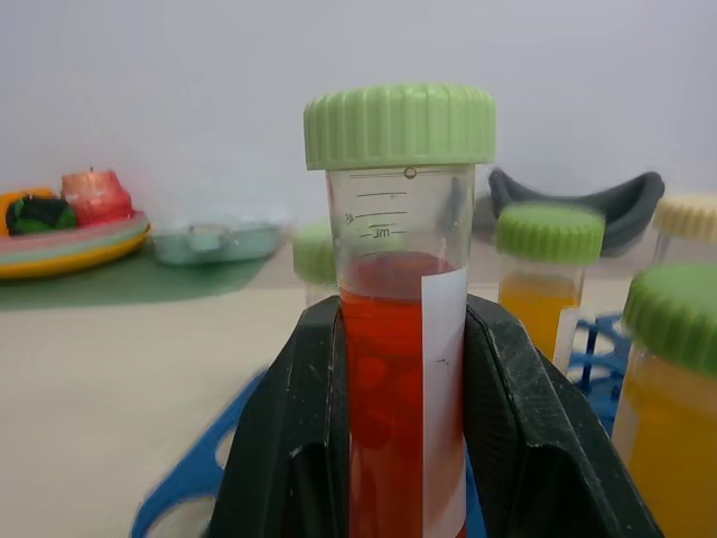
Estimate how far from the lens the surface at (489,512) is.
about 6.9 cm
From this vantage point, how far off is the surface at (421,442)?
about 8.2 cm
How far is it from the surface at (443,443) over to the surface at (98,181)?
about 57.4 cm
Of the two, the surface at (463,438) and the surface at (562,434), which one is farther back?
the surface at (463,438)
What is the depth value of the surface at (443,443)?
about 8.3 cm
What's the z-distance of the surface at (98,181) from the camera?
about 53.1 cm
